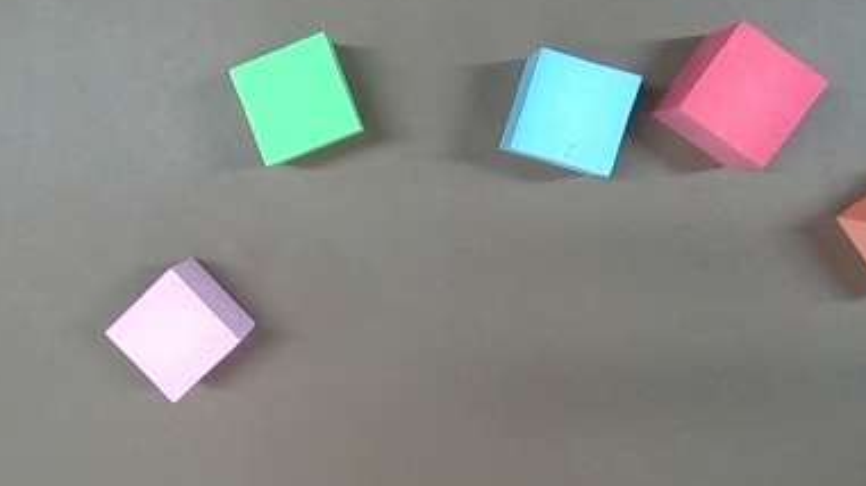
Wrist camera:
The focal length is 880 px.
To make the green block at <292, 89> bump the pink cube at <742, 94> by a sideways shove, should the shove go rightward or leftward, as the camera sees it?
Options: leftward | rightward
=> rightward
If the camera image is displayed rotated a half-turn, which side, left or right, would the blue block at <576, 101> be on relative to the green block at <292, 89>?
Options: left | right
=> left
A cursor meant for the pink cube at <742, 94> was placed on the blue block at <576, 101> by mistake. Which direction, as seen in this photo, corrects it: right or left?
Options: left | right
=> right
